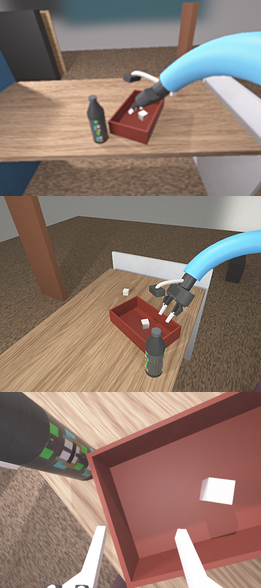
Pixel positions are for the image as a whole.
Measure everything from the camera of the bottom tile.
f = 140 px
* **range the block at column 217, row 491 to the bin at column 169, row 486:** 6.7 cm
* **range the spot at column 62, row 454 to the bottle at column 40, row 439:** 3.3 cm
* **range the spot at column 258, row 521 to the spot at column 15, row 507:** 159.1 cm
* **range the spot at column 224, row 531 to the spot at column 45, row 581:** 141.3 cm
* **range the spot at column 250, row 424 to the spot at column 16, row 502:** 159.3 cm
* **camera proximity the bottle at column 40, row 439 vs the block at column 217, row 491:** the bottle
